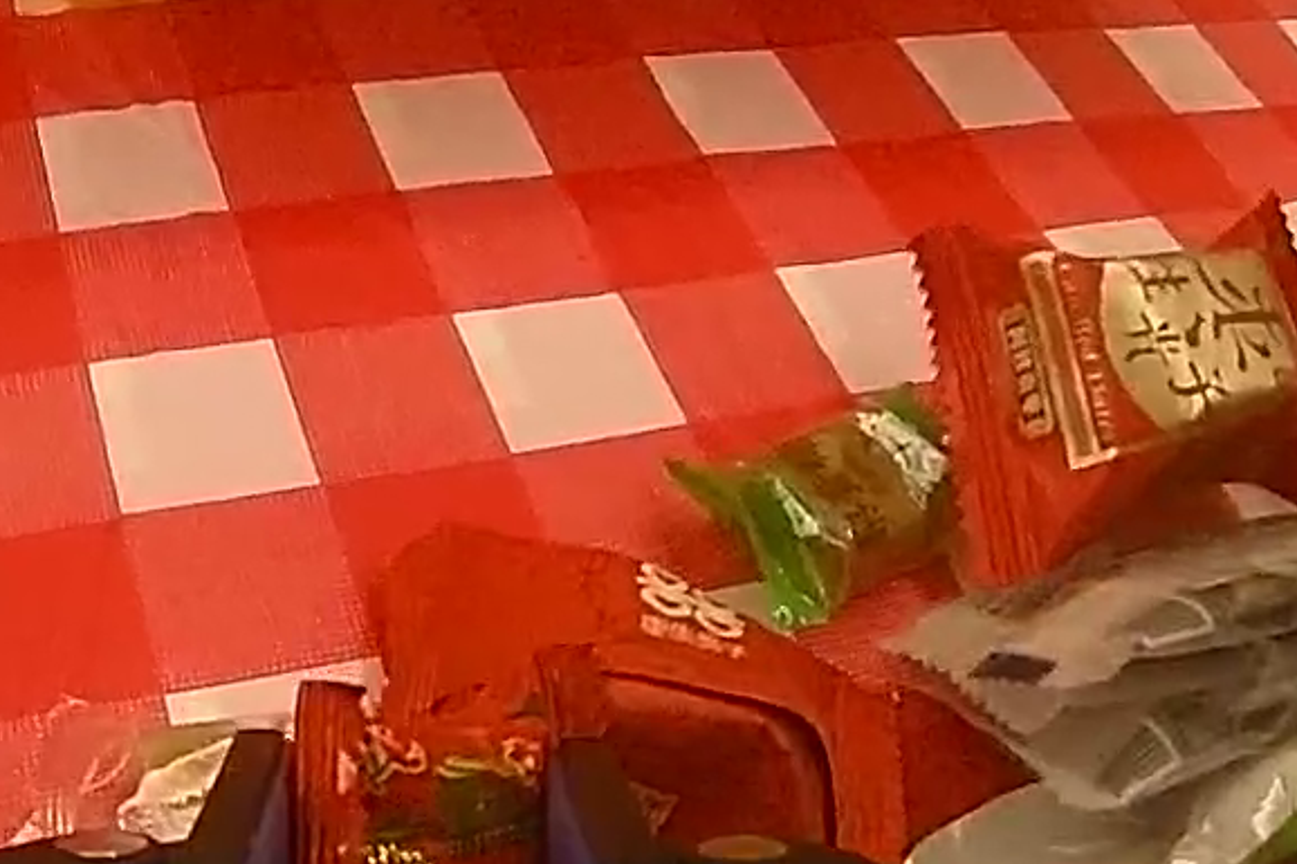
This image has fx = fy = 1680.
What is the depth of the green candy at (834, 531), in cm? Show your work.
True size ≈ 2.3 cm
Endpoints: (802, 434), (856, 596)
Size in pixels = √((856 - 802)² + (596 - 434)²) = 171 px
Depth = focal length × true size / size in pixels = 1680 × 2.3 / 171 = 22.6 cm
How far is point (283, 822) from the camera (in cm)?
12.5
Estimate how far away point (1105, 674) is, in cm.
18.4
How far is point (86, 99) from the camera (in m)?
0.274
